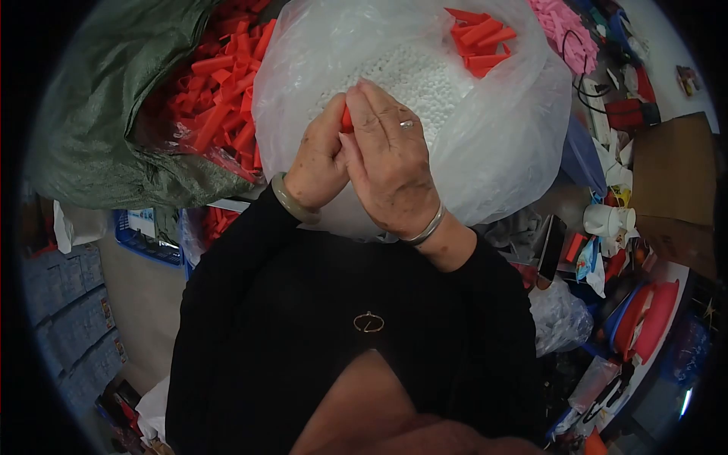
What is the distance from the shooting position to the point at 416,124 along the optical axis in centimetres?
19.7

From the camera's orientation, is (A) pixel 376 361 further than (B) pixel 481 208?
No

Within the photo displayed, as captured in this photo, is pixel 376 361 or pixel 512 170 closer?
pixel 376 361

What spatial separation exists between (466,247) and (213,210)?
3.044 ft

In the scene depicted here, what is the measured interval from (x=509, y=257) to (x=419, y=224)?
0.354 m

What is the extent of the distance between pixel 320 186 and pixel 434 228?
0.119 m

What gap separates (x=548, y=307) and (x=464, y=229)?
2.465 feet

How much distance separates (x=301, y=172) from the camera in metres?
0.209

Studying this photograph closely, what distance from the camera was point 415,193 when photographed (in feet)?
0.644

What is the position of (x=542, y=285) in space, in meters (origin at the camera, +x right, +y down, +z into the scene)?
(0.505, 0.176, 0.558)

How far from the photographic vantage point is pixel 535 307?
0.653 metres

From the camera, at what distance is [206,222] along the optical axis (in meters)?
0.764

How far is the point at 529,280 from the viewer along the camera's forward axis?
61.4 cm

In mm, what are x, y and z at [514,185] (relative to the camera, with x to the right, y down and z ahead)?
(202, -60, 292)

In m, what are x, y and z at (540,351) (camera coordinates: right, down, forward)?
(0.634, 0.480, 0.636)

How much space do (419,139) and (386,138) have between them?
36mm

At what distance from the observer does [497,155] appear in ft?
0.955

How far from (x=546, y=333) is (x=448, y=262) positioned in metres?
0.825

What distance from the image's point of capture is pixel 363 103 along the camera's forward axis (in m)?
0.172

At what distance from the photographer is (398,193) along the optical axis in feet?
0.620
